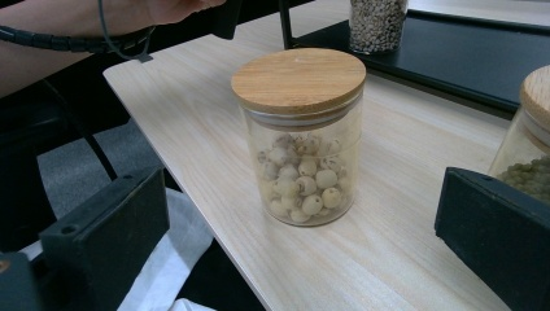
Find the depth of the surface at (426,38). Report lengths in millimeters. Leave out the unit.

381

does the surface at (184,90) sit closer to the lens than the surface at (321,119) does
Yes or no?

No

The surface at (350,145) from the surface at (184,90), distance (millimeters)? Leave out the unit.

274

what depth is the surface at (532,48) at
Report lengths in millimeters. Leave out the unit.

320

